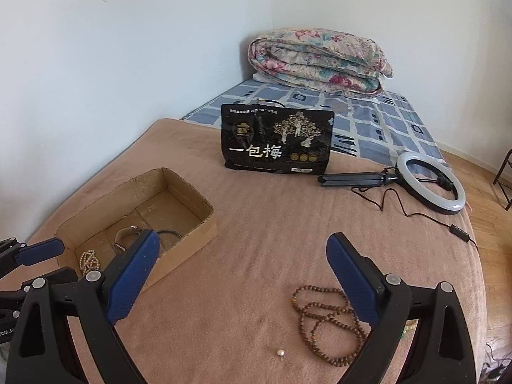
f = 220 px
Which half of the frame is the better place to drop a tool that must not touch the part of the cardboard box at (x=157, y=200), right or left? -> Right.
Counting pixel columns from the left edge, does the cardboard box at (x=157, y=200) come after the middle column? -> No.
